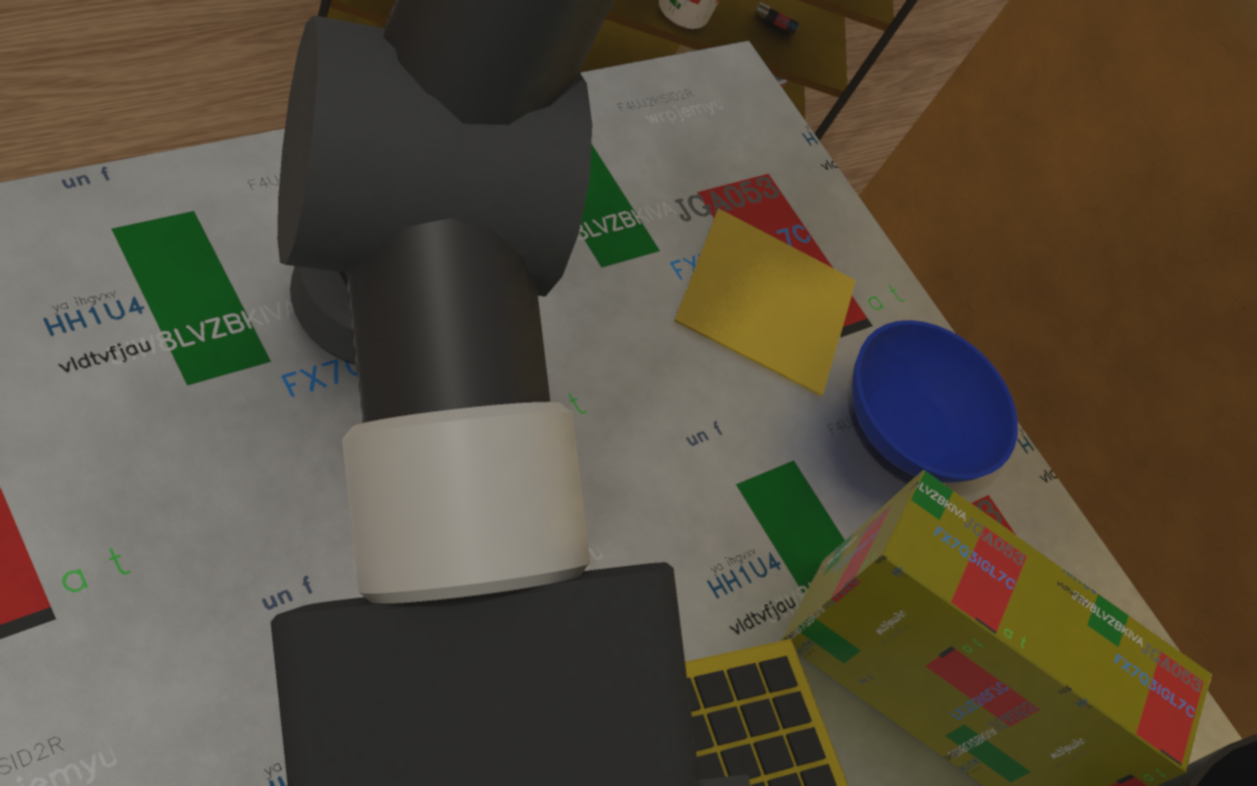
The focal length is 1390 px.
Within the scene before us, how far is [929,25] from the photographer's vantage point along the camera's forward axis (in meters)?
2.677

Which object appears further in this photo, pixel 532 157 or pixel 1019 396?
pixel 1019 396

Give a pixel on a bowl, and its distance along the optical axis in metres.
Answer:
(933, 402), 0.855 metres

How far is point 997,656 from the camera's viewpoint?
65.3cm

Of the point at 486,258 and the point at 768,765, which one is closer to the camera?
the point at 486,258

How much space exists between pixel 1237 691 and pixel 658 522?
695 mm

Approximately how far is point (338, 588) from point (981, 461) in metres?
0.386

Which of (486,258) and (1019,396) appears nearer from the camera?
(486,258)

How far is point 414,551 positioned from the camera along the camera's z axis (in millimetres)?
345

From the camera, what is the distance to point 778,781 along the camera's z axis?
66.8cm

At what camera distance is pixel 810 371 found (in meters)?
0.834

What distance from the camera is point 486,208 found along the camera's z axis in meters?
0.357

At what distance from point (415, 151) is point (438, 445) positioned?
73 millimetres

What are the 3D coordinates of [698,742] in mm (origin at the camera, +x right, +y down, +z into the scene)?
(34, 167, 664)

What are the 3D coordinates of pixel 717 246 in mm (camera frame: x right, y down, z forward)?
(55, -91, 861)

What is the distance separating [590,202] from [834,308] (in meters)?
0.166

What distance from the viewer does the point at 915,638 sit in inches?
26.51

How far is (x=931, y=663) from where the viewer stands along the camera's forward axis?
0.681m
